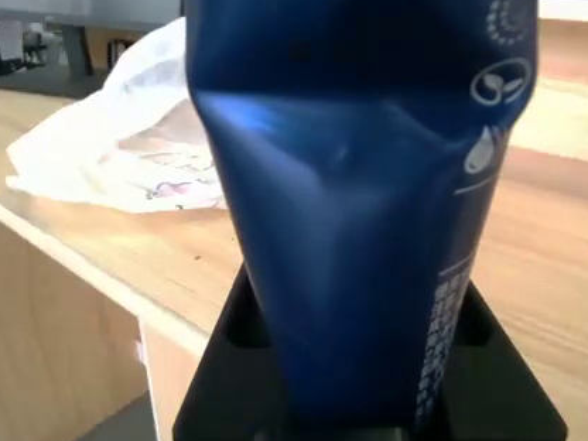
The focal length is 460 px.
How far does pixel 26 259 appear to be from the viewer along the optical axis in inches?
41.33

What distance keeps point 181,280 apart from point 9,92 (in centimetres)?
71.8

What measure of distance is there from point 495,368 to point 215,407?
45 millimetres

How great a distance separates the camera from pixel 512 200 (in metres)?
0.455

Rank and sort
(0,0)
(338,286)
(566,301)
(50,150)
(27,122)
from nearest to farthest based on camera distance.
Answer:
(338,286)
(566,301)
(50,150)
(27,122)
(0,0)

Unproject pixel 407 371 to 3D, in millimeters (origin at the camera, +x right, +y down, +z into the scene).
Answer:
(15, 20, 62)

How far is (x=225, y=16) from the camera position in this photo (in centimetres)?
4.6

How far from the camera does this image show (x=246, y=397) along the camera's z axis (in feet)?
0.238

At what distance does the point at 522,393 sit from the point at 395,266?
0.120 feet

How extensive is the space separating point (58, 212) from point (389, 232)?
0.421 metres

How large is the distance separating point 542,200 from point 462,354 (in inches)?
17.27

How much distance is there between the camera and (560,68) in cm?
54.1

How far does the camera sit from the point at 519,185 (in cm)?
48.7

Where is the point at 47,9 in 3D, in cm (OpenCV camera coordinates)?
(-43.3, -37.3, 84.1)

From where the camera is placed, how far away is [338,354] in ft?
0.199

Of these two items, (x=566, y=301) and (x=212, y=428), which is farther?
(x=566, y=301)

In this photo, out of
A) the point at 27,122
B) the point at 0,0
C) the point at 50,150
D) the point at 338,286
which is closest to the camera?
the point at 338,286

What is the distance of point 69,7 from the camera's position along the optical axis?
826 mm

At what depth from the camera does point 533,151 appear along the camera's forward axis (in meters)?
0.575

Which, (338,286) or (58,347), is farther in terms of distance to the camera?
(58,347)

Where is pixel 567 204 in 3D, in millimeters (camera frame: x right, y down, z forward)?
(270, -16, 450)

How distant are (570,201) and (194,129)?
0.447 meters

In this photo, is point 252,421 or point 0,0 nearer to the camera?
point 252,421
